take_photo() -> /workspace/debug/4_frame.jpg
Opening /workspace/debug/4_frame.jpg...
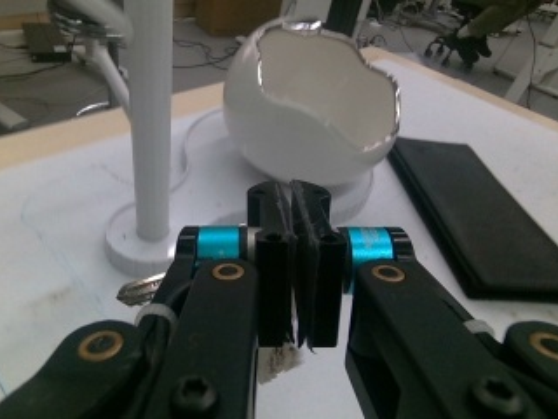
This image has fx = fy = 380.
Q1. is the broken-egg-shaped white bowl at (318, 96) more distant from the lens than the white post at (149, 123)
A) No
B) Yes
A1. B

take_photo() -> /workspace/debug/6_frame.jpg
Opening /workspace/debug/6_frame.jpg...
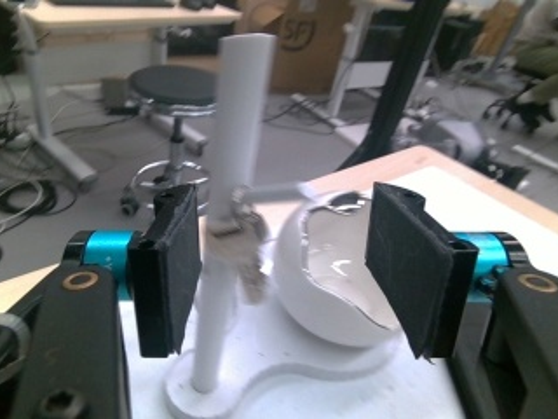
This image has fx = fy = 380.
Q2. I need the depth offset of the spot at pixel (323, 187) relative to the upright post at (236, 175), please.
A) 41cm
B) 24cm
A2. A

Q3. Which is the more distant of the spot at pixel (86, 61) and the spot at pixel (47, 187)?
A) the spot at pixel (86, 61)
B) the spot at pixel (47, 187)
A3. A

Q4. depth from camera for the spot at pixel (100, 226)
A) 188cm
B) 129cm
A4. B

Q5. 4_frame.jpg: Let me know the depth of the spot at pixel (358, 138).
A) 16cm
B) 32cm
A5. B

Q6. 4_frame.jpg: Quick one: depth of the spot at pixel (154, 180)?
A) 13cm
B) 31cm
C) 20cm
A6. C

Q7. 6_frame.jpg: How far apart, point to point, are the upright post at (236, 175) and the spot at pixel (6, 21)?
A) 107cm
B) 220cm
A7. B

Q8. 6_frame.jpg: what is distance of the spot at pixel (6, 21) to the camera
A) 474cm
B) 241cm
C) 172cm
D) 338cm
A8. C

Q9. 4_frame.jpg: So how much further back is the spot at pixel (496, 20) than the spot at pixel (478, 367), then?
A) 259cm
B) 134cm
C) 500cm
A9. A

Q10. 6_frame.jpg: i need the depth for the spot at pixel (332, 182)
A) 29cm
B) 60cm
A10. B

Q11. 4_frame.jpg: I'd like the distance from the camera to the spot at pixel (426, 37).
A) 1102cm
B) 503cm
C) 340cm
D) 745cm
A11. C

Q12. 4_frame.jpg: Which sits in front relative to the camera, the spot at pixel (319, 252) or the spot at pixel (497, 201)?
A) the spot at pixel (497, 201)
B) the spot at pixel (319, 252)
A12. B

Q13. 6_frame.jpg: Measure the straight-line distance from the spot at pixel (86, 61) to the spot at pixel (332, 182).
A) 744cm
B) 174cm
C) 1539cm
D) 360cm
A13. B

